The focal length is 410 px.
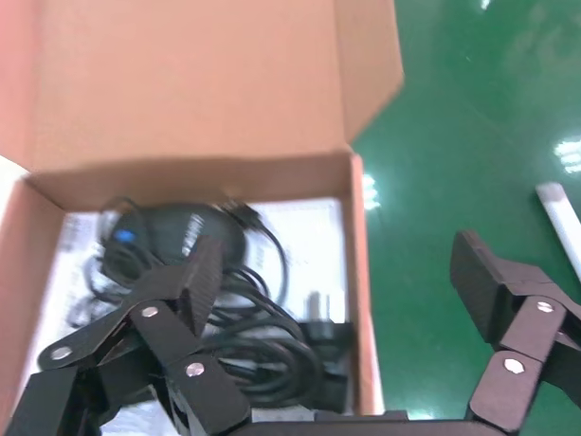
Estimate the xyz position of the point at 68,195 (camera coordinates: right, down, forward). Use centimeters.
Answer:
(-16.1, -1.6, 30.9)

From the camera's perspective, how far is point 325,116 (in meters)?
0.28

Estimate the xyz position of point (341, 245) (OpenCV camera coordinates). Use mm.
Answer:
(37, 20, 294)

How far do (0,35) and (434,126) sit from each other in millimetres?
891

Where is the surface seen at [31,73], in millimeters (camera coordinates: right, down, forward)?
(-184, -103, 305)

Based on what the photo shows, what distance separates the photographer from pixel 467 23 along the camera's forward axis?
3.632 ft

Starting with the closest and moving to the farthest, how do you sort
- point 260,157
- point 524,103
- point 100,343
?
point 100,343, point 260,157, point 524,103

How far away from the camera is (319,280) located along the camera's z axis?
286 mm

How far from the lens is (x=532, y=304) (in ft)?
0.33

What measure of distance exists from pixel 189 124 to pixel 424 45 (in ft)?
3.29

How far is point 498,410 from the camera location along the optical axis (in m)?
0.07

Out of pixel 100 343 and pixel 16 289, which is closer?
pixel 100 343

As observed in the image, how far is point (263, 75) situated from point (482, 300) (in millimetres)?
218

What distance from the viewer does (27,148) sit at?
0.953 ft

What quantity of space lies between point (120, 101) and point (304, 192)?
0.14 meters

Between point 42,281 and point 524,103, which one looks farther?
point 524,103

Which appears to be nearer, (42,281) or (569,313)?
(569,313)

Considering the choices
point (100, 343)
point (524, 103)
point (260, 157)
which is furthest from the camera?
point (524, 103)

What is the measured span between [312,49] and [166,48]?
103 mm

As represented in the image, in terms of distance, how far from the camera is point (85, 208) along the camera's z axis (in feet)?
1.06

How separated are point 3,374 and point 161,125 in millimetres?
185

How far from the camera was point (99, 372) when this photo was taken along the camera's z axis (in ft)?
0.31

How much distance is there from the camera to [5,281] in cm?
26.8
